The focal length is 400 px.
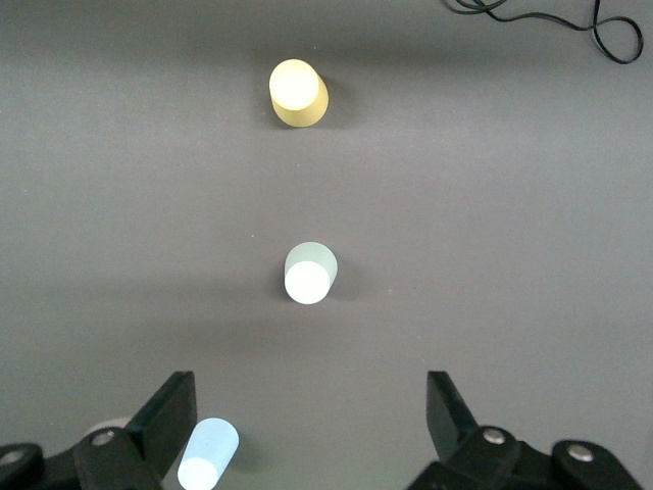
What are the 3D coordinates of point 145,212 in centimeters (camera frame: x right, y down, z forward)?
(-26.5, -4.8, 56.6)

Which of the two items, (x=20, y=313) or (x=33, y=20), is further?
(x=20, y=313)

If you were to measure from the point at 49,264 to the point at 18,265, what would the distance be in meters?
0.046

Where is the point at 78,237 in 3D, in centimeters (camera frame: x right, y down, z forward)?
(-36.8, -1.3, 57.4)

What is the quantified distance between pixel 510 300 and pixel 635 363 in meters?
0.225

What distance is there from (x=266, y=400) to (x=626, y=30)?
0.727 metres

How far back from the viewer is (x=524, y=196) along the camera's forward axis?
21.91 inches

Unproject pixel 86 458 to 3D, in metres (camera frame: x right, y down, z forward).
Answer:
(-0.061, 0.053, 0.098)

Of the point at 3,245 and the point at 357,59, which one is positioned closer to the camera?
the point at 357,59

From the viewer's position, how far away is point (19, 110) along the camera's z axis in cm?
54.2

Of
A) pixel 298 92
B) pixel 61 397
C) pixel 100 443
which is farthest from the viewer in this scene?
pixel 61 397

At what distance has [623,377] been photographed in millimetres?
605

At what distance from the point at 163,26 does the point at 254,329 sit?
0.439 metres

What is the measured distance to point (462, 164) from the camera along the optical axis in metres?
0.549

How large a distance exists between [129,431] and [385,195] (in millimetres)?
481

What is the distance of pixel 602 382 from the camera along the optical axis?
1.992 feet

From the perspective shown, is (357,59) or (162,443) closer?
(162,443)

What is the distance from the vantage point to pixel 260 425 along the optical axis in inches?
24.68

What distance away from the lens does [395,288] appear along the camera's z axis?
58.3cm

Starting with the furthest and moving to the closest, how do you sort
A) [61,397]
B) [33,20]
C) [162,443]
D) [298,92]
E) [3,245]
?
[61,397], [3,245], [33,20], [298,92], [162,443]

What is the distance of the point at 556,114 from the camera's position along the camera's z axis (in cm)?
53.6

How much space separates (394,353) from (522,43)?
46.9 centimetres

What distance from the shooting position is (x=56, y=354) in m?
0.608
